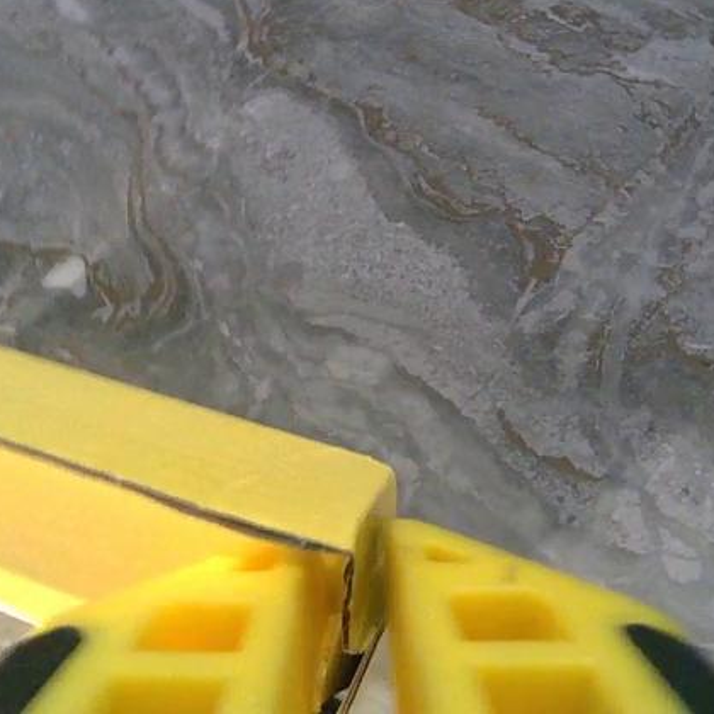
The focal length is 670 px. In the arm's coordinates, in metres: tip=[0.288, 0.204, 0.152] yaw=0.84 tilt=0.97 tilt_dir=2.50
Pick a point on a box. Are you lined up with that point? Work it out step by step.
Box: at (87, 442)
Spot straight below the gripper: (351, 558)
Error right in the picture ≈ -0.037 m
Error up in the picture ≈ 0.015 m
Picture right, in the arm's axes = (cos(yaw), sin(yaw)) = (cos(0.84), sin(0.84)) = (0.667, 0.745)
Picture up, in the arm's axes = (-sin(yaw), cos(yaw)) = (-0.745, 0.667)
Move = error right × picture right + error up × picture up = -0.037 × (0.667, 0.745) + 0.015 × (-0.745, 0.667) = (-0.036, -0.018) m
Goal = tip + move = (0.288, 0.204) + (-0.036, -0.018) = (0.252, 0.186) m
Length of the move = √((-0.036)² + (-0.018)²) = 0.040 m
Lined up (within 0.02 m)? 0.040 ≥ 0.02, so no
